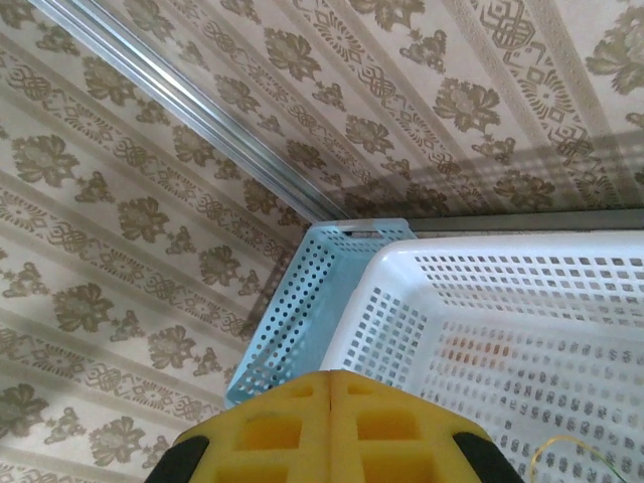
Q: how far away is the surface at column 178, row 169 from the camera in this shot
In inches, please. Round it. Format: JSON
A: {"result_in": 23}
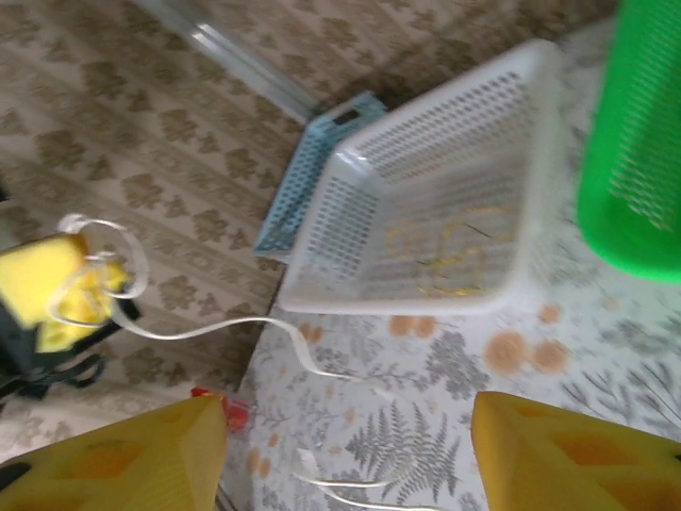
Q: how far away is the surface at column 517, row 240 from the camera in this shot
In inches, please. Round it. Format: JSON
A: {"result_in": 12}
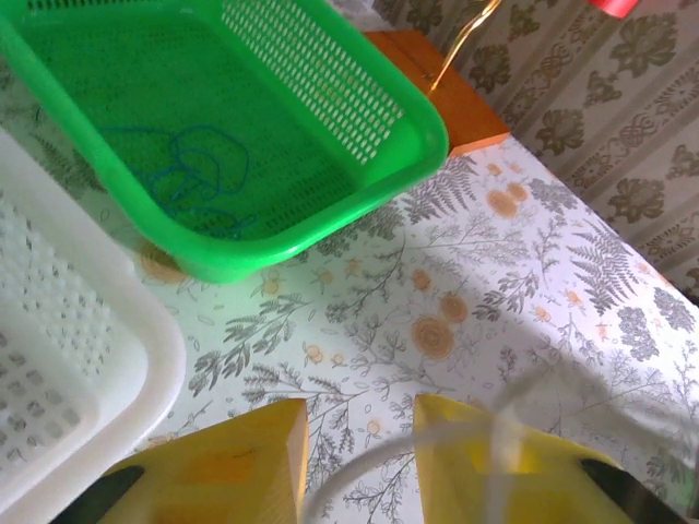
Q: how far away is the surface at column 464, row 123 from the camera in this shot
In inches, please. Round it. Format: JSON
A: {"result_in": 21}
